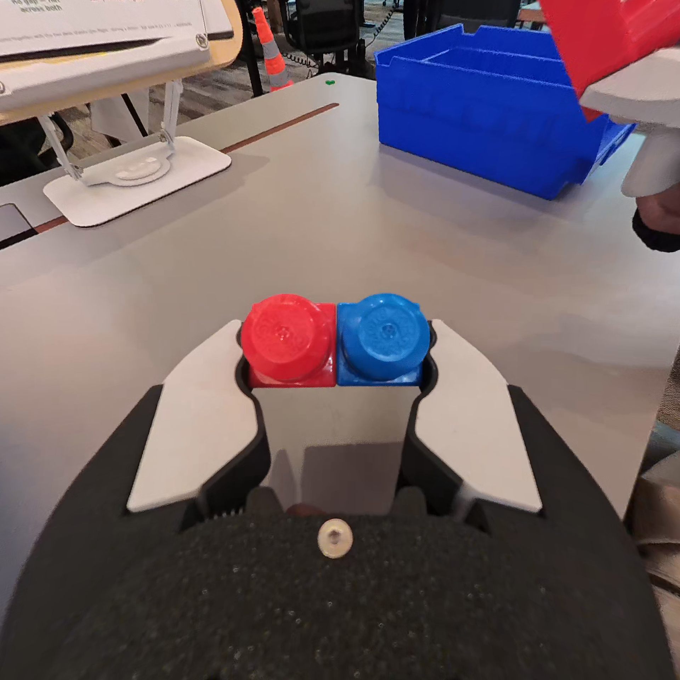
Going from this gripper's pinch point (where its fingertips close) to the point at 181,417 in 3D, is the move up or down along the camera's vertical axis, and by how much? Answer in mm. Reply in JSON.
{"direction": "down", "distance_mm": 30}

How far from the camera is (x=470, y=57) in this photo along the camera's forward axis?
453 mm

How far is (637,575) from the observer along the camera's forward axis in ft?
0.157

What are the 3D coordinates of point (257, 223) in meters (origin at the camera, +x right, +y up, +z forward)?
(-0.097, 0.138, 0.338)

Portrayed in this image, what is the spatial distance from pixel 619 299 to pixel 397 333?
28.0 cm

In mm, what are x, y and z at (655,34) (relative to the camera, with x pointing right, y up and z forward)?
(120, 116, 109)

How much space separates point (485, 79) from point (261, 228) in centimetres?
28.7

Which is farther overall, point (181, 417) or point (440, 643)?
point (181, 417)

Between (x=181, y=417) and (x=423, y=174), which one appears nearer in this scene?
(x=181, y=417)

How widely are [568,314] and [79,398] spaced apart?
1.297 ft

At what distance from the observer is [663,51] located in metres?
0.108

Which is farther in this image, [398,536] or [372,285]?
[372,285]

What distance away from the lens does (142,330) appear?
0.250 meters

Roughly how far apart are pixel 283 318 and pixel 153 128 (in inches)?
133.71

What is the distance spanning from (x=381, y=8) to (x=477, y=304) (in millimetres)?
7268

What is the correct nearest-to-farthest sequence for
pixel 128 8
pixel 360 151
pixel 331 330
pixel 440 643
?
pixel 440 643 < pixel 331 330 < pixel 128 8 < pixel 360 151

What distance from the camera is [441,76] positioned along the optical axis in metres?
0.328

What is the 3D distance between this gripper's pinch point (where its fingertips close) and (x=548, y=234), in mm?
292

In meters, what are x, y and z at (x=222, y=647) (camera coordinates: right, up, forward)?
(-0.016, -0.041, 0.038)

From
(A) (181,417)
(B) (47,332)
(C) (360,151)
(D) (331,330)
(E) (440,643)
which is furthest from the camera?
(C) (360,151)

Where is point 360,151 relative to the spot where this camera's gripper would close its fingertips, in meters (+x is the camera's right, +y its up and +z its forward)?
(0.032, 0.278, 0.292)

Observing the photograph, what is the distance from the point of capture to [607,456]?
177 millimetres

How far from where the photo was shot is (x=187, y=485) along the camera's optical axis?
0.061 m

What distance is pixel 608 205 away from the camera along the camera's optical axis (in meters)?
0.327

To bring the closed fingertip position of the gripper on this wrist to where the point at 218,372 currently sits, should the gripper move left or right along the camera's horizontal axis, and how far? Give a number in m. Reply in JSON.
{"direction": "left", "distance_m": 0.038}

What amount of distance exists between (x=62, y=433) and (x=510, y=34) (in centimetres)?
70.4

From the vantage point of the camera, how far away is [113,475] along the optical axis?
6.3 centimetres
